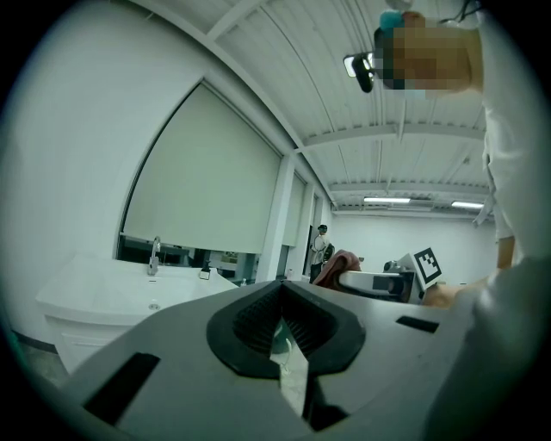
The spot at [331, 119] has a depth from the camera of one hundred fifty-three centimetres.
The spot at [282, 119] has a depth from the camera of one hundred forty-eight centimetres.
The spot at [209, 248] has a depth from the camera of one hundred sixteen centimetres.
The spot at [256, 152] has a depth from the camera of one hundred sixty-three centimetres.
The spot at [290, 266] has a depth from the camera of two hundred fifty-three centimetres.
